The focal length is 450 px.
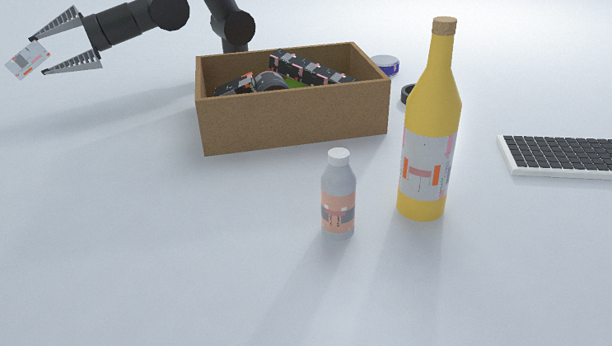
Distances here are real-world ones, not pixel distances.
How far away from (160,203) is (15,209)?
0.247 m

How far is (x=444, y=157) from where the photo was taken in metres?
0.646

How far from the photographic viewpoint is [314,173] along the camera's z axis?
0.830 m

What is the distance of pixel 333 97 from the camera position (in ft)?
2.879

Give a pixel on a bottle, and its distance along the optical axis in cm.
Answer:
(338, 196), 63.0 cm

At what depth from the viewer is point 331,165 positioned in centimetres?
62.2

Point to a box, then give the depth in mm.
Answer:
[237, 86], 888 mm

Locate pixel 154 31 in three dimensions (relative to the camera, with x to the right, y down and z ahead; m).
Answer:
(-0.564, -0.526, 1.659)

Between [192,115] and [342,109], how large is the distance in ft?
1.219

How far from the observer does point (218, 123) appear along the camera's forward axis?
858 mm

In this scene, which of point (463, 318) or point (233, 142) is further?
point (233, 142)

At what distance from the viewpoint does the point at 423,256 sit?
25.33 inches

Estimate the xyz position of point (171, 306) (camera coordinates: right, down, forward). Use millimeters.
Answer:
(-173, 171, 581)

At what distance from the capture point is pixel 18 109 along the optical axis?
3.642ft

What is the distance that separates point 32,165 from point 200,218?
0.408 m

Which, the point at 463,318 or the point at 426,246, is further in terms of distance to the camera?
the point at 426,246

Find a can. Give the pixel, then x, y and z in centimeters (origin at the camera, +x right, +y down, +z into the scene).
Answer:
[387, 63], at (21.8, -29.1, 119.9)

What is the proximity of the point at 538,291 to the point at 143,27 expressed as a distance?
0.920 metres

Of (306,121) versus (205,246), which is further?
(306,121)

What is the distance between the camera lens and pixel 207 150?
2.902ft
